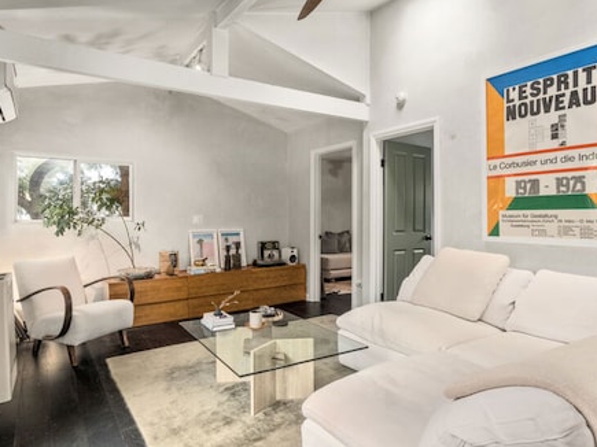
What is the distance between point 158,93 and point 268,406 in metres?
3.91

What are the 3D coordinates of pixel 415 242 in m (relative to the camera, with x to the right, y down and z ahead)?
(1.35, 0.21, 4.56)

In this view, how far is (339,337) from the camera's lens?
8.78 feet

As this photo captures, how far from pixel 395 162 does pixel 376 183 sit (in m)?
0.35

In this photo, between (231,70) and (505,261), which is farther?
(231,70)

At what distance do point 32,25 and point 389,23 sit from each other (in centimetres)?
319

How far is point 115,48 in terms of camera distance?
390 cm

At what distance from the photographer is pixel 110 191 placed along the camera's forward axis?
4372mm

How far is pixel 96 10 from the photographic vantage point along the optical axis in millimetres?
2966

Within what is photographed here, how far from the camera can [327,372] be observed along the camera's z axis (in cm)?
298

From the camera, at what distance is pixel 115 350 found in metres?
3.48

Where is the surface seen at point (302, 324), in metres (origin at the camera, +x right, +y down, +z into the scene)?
(0.03, 0.76, 3.00)

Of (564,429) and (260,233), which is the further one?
(260,233)

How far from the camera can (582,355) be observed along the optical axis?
102cm

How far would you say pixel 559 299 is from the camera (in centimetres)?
240

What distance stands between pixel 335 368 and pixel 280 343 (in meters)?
0.72

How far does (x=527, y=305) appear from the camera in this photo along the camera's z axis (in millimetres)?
2533

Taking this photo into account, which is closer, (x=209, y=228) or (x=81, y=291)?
(x=81, y=291)

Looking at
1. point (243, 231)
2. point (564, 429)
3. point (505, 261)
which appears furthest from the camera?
point (243, 231)

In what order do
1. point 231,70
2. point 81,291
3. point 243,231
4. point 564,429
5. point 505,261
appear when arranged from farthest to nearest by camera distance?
point 243,231
point 231,70
point 81,291
point 505,261
point 564,429

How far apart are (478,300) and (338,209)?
4577 millimetres

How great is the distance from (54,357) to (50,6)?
9.01 ft

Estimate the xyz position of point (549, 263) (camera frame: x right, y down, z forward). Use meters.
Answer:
(1.77, 0.28, 2.78)
